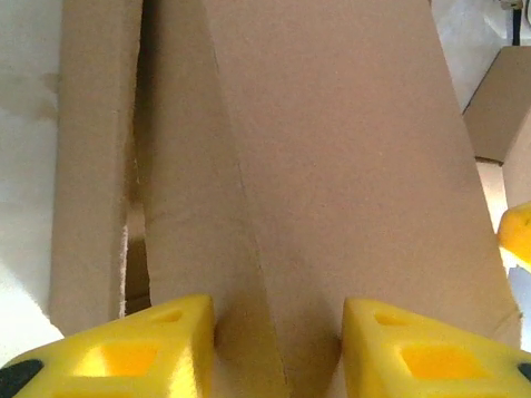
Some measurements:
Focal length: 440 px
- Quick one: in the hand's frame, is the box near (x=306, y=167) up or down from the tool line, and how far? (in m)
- up: 0.023 meters
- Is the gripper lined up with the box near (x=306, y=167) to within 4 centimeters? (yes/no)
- yes
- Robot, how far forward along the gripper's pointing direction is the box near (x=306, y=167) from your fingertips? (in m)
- 0.025 meters
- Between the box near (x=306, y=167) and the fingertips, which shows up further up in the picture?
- the box near (x=306, y=167)
